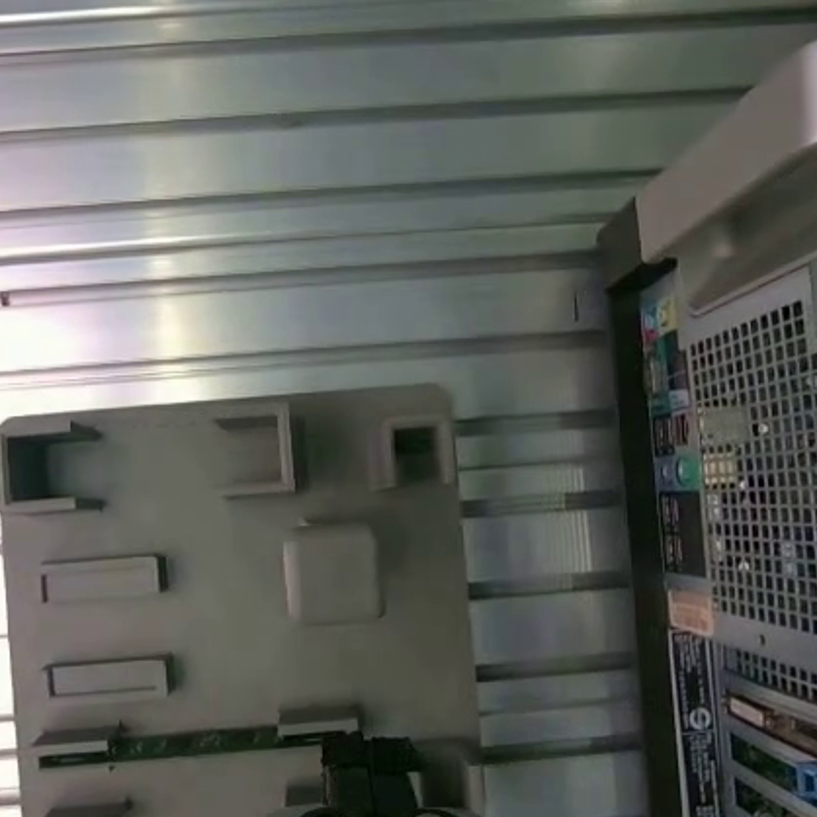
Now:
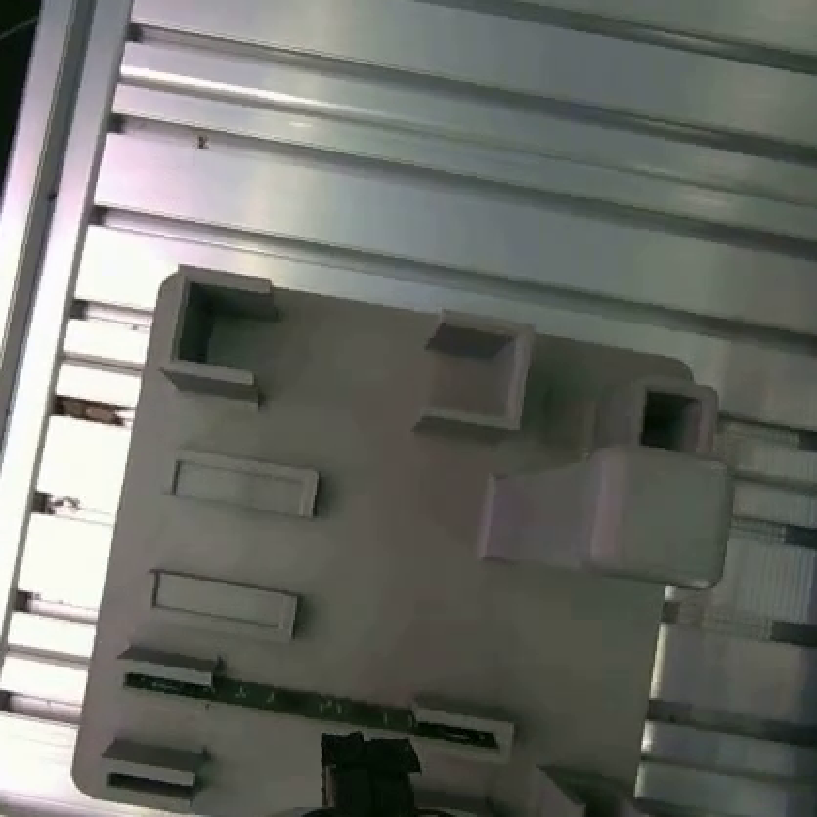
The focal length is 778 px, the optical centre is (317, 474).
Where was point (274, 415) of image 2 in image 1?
[113, 516]
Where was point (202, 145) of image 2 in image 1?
[2, 304]
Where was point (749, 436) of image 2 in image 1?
[515, 428]
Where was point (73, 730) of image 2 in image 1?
[17, 809]
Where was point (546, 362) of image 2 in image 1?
[325, 412]
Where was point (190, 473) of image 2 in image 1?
[55, 582]
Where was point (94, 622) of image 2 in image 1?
[12, 719]
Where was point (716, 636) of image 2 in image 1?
[520, 600]
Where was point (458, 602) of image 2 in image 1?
[299, 629]
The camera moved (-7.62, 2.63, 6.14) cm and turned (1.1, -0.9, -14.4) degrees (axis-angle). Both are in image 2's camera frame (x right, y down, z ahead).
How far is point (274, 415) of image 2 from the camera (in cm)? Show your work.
Match in image 1: (113, 516)
Lens distortion: small
Without the rotation = (113, 516) rotated by (-1.1, 0.9, 14.4) degrees = (120, 480)
Disparity in x = 120 - 274 = -154 px
Pixels from centre = 120 - 317 = -197 px
Depth = (focal length × move right - pixels from centre × move ahead) / disparity = (778 × (-7.62) - (-197) × 6.14) / (-154) = (-5928.36 - (-1209.58)) / (-154) = -4718.78 / (-154) = 30.6 cm
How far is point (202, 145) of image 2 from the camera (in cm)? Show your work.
Match in image 1: (2, 304)
Lens distortion: small
Without the rotation = (2, 304) rotated by (-1.1, 0.9, 14.4) degrees = (67, 250)
Disparity in x = 67 - 202 = -135 px
Pixels from centre = 67 - 317 = -250 px
Depth = (focal length × move right - pixels from centre × move ahead) / disparity = (778 × (-7.62) - (-250) × 6.14) / (-135) = (-5928.36 - (-1535)) / (-135) = -4393.36 / (-135) = 32.5 cm
